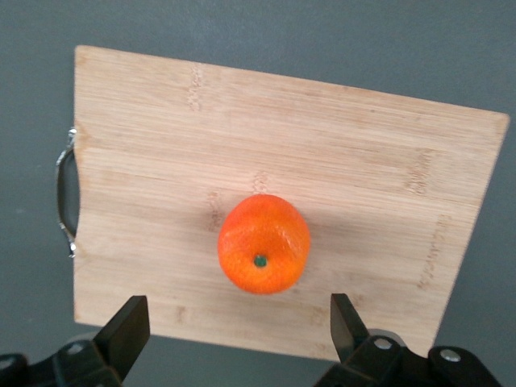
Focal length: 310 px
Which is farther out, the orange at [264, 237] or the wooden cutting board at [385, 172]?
The wooden cutting board is deeper.

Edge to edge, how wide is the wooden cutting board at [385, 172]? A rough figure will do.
Around 13 inches, I'd say.

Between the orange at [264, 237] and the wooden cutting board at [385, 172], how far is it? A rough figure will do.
It's about 5 inches.

